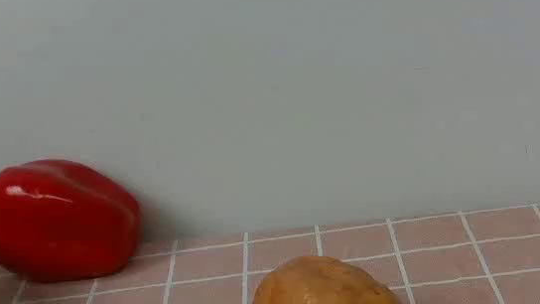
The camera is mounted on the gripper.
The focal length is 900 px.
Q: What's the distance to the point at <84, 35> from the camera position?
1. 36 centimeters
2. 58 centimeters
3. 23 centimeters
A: 2.
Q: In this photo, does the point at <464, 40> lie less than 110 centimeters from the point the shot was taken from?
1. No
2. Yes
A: 2.
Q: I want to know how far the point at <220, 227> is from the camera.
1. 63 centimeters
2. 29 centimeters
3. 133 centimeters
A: 1.
